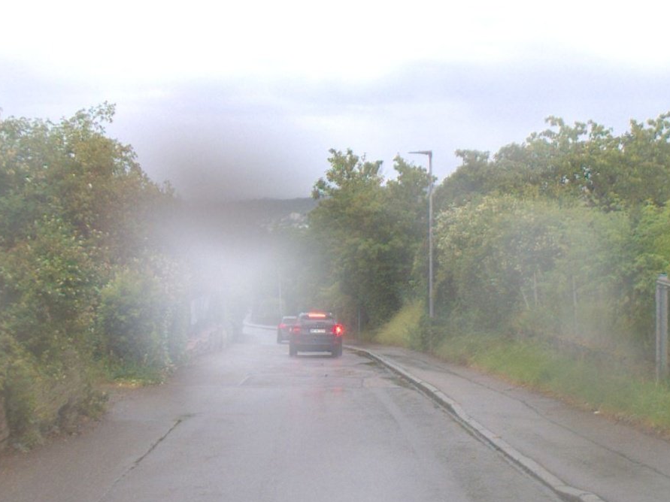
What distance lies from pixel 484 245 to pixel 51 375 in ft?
59.6

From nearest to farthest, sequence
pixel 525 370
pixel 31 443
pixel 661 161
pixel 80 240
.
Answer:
pixel 31 443 → pixel 80 240 → pixel 525 370 → pixel 661 161

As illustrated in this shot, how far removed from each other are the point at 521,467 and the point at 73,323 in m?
5.64

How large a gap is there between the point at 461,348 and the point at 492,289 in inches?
63.5

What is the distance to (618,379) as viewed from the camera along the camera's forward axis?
54.9 ft

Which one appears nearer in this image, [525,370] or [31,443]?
[31,443]

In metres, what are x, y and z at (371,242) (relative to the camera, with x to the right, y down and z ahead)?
(1.68, -0.37, 55.30)

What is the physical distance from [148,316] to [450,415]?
835 cm

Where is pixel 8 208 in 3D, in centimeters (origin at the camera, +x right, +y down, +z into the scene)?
(-400, -49, 1501)

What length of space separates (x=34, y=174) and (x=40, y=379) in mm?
3915

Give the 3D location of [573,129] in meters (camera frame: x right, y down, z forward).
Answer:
(7.64, -3.70, 38.91)

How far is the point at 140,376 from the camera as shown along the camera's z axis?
77.1 ft

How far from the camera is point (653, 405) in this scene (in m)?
14.7

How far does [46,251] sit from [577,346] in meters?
11.0

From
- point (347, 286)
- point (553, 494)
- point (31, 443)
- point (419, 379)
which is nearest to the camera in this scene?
point (553, 494)

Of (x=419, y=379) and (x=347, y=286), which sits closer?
(x=419, y=379)

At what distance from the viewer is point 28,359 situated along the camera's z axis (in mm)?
12793

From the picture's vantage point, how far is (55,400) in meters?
13.1

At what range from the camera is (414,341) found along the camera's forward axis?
42289mm

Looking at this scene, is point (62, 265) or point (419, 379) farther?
point (419, 379)

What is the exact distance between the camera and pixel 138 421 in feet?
53.4

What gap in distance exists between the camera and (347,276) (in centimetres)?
6524

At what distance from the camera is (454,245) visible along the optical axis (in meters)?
32.4
